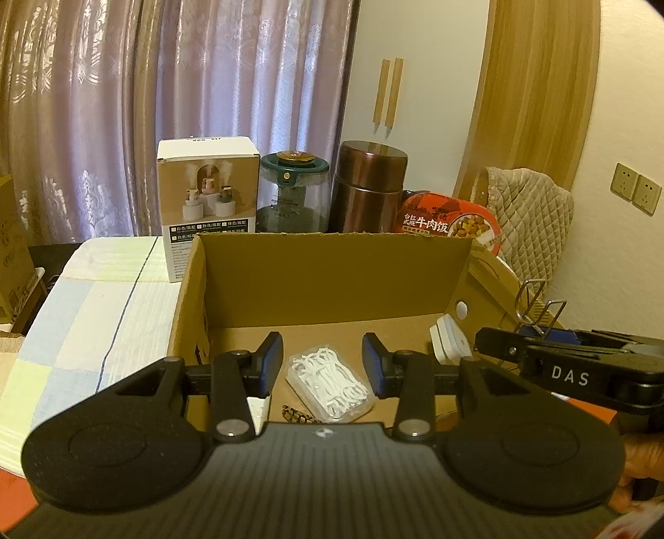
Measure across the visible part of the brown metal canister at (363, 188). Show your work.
Actual span ~ 10.7 cm
Edge pixels: (333, 184), (401, 195)
Apparent span = sqrt((401 - 333)**2 + (195 - 184)**2) = 69 px
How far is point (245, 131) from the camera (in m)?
1.169
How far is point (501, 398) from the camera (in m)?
0.063
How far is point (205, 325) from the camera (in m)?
0.297
